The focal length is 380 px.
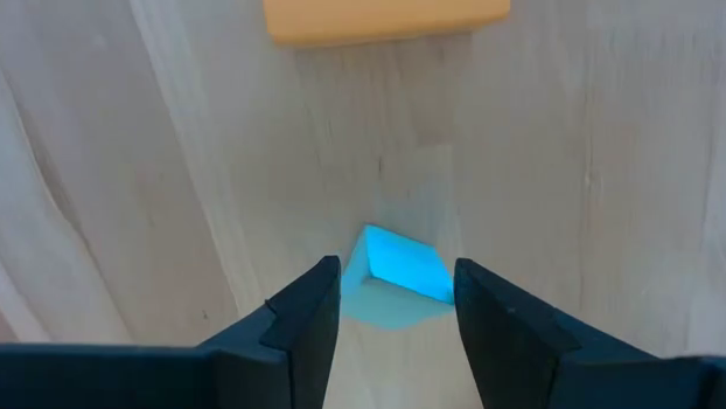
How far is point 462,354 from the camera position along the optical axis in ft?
0.527

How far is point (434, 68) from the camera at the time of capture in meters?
0.125

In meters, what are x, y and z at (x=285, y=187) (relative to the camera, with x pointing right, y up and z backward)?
(-0.028, 0.006, -0.137)

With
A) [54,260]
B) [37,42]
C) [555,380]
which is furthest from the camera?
[54,260]

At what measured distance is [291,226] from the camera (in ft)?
0.465

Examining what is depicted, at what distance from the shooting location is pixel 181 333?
0.155m

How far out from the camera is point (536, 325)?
6.6 cm

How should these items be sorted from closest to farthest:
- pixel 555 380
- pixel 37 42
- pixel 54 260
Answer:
pixel 555 380
pixel 37 42
pixel 54 260

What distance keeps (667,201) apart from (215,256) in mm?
173

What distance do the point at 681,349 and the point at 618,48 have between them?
13.2 centimetres

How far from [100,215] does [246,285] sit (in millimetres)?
59

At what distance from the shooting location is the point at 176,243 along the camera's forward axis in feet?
0.470

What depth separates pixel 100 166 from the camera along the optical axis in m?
0.134

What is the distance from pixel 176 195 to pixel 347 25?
3.42 inches

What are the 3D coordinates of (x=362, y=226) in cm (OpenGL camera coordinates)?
(0.0, -0.8, -14.2)

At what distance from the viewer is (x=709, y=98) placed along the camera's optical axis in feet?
0.423

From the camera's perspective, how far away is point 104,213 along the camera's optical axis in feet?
0.456

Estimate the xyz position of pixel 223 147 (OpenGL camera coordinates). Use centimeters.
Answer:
(-4.9, 2.0, -13.2)

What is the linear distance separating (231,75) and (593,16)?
0.119 meters

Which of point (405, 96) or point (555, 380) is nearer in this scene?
point (555, 380)

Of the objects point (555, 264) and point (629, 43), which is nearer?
point (629, 43)

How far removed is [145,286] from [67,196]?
4.3 centimetres
